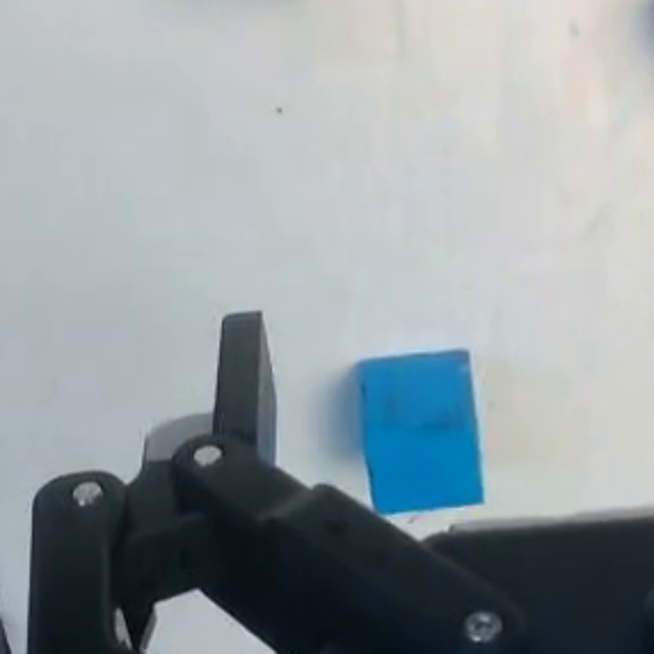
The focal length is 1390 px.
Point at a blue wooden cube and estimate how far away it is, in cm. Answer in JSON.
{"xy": [421, 428], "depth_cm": 58.8}
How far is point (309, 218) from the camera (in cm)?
56.9
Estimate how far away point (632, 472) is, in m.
0.65
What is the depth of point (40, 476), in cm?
66.7
